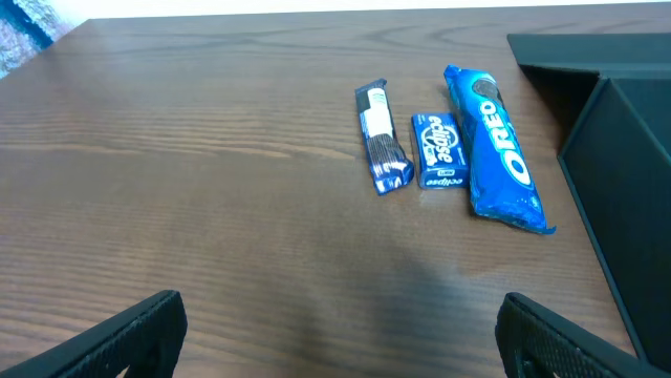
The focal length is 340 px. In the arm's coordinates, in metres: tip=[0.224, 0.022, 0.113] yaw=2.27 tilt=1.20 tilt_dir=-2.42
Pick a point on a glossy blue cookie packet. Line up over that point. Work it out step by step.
Glossy blue cookie packet: pixel (504, 193)
Spot straight below the gripper: below the image
Error right in the image ≈ 0.111 m
Error up in the image ≈ 0.116 m
Image right, in the arm's axes = (cos(yaw), sin(yaw)) = (cos(2.27), sin(2.27)) = (-0.644, 0.765)
Image up, in the arm's axes = (-sin(yaw), cos(yaw)) = (-0.765, -0.644)
Move = error right * image right + error up * image up = 0.111 * (-0.644, 0.765) + 0.116 * (-0.765, -0.644) = (-0.160, 0.010) m
Goal = tip + move = (0.224, 0.022) + (-0.160, 0.010) = (0.064, 0.032) m
Distance to move = sqrt((-0.160)^2 + 0.010^2) = 0.160 m
Already lined up (within 0.02 m)? 0.160 >= 0.02, so no
